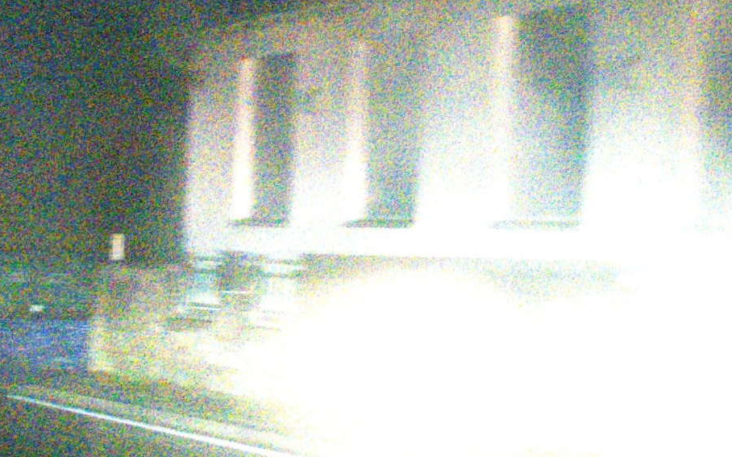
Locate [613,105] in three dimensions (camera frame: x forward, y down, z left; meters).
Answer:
(10.66, -0.98, -2.05)

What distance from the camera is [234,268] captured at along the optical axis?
13.1 m

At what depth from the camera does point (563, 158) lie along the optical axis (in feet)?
37.5

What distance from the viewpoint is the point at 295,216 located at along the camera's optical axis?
1498 centimetres

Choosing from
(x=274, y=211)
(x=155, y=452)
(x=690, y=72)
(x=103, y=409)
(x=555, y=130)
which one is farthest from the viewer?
(x=274, y=211)

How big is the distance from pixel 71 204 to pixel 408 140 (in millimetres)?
19773

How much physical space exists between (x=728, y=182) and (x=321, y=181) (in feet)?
17.8

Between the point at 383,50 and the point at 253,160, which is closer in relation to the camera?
the point at 383,50

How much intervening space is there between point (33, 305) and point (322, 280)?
20076 mm

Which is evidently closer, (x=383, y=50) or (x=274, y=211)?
(x=383, y=50)

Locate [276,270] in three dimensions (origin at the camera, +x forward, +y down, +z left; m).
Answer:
(14.78, 0.45, 0.99)

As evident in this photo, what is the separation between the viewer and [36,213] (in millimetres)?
31115

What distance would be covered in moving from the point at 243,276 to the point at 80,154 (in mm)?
21995

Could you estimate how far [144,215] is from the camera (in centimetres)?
2996

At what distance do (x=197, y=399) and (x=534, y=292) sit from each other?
4546 millimetres

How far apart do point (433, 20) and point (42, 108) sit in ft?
80.5

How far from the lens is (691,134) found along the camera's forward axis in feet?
32.7

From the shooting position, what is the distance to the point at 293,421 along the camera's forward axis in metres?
11.2

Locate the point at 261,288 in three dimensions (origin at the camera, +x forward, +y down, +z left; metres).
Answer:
(12.96, 0.55, 1.01)

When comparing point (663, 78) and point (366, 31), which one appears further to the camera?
point (366, 31)

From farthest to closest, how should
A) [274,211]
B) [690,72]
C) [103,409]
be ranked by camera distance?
[274,211] > [103,409] > [690,72]

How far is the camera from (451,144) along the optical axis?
12.4m

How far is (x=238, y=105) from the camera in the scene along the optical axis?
15.8 meters
